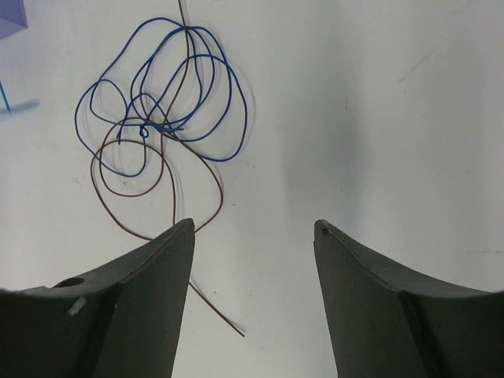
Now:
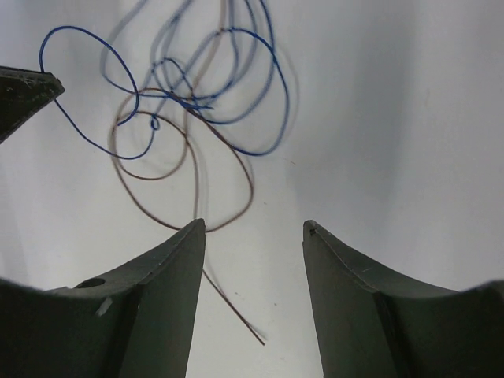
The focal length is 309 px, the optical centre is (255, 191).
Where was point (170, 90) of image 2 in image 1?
[147, 118]
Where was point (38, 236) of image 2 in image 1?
[17, 273]
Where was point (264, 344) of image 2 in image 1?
[243, 336]
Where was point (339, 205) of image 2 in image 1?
[294, 195]
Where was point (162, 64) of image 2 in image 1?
[139, 98]
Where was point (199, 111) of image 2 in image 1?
[173, 132]
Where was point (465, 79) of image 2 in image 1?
[371, 86]
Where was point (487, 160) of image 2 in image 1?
[396, 143]
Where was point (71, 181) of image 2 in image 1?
[54, 211]
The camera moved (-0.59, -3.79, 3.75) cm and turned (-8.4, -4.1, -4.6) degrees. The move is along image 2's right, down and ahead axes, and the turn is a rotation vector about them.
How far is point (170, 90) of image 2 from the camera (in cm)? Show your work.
Match in image 1: (147, 118)
Lens distortion: small
Without the rotation = (147, 118) rotated by (8.4, 4.1, 4.6) degrees = (175, 62)
Disparity in y = 62 - 90 = -28 px
Pixels from centre = 62 - 191 = -129 px
Depth = (focal length × move down - pixels from centre × move ahead) / disparity = (309 × (-3.79) - (-129) × 3.75) / (-28) = (-1171.11 - (-483.75)) / (-28) = -687.36 / (-28) = 24.5 cm
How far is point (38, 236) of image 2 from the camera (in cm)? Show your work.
Match in image 1: (17, 273)
Lens distortion: small
Without the rotation = (17, 273) rotated by (8.4, 4.1, 4.6) degrees = (52, 206)
Disparity in y = 206 - 236 = -30 px
Pixels from centre = 206 - 191 = 15 px
Depth = (focal length × move down - pixels from centre × move ahead) / disparity = (309 × (-3.79) - 15 × 3.75) / (-30) = (-1171.11 - 56.25) / (-30) = -1227.36 / (-30) = 40.9 cm
